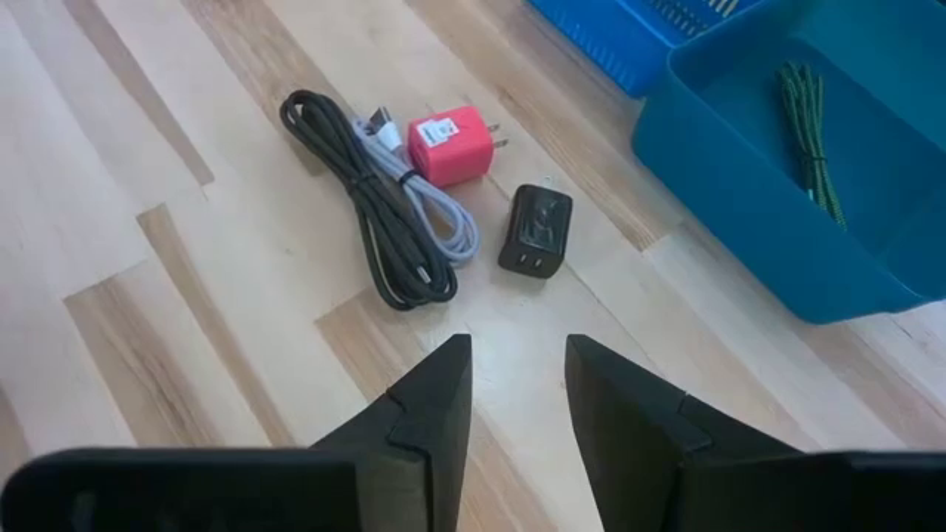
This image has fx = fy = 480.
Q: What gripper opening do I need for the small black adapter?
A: 31 millimeters
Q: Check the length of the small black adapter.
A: 47 millimeters
